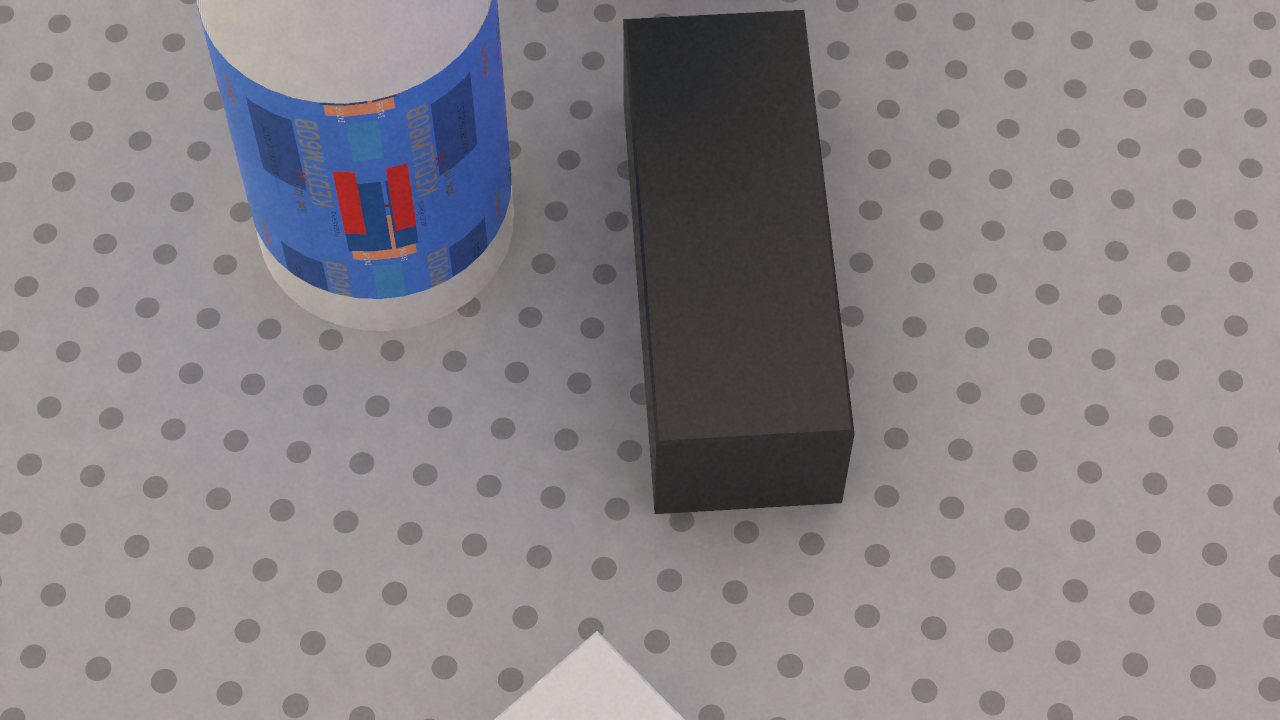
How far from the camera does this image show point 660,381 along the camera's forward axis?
51.4 centimetres

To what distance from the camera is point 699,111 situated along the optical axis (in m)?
0.545

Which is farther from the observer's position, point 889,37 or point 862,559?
point 889,37

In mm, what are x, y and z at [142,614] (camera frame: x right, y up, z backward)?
(-106, -54, -528)

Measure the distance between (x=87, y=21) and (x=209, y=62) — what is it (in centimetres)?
3.3

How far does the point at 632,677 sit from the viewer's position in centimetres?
49.3

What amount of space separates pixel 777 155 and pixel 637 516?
8.4 centimetres

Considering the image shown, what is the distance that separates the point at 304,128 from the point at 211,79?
11.2 cm

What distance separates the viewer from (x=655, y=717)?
489 mm

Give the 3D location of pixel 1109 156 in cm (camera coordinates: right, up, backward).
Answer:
(11.0, 4.8, -58.2)

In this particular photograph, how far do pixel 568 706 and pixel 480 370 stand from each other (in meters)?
0.096

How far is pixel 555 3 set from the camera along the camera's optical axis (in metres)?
0.602

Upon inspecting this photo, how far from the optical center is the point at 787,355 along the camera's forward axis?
0.517m

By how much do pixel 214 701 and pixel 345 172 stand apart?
0.114m

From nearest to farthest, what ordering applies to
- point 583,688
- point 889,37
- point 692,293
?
1. point 583,688
2. point 692,293
3. point 889,37

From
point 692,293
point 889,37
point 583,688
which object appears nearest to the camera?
point 583,688

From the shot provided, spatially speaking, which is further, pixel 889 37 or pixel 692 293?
pixel 889 37

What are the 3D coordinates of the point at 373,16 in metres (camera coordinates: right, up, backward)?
(-0.049, 0.064, -0.462)

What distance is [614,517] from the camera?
21.22 inches

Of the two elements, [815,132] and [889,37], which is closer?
[815,132]

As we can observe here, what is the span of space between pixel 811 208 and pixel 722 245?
21 millimetres

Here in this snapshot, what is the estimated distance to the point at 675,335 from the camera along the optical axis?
51.9 cm

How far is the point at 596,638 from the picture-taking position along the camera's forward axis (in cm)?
49.6
